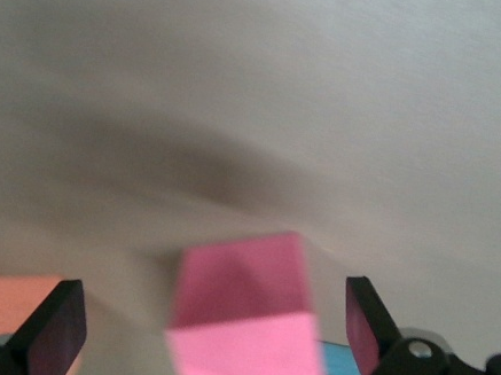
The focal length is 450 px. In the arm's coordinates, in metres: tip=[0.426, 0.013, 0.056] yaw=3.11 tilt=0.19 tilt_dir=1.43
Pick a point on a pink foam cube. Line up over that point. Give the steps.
Pink foam cube: pixel (250, 314)
Going straight down, the gripper lands at: (225, 204)
Gap right in the image ≈ 0.012 m
Gap up in the image ≈ -0.020 m
Image right, in the arm's axes = (cos(yaw), sin(yaw)) = (cos(3.11), sin(3.11)) = (-1.000, 0.032)
Image up, in the arm's axes = (-sin(yaw), cos(yaw)) = (-0.032, -1.000)
Move = gap right × image right + gap up × image up = 0.012 × (-1.000, 0.032) + (-0.020) × (-0.032, -1.000) = (-0.011, 0.020) m
New position = tip + move = (0.426, 0.013) + (-0.011, 0.020) = (0.415, 0.033) m
Length of the move = √((-0.011)² + 0.020²) = 0.023 m
Lined up before the move (within 0.02 m)? 0.023 ≥ 0.02, so no
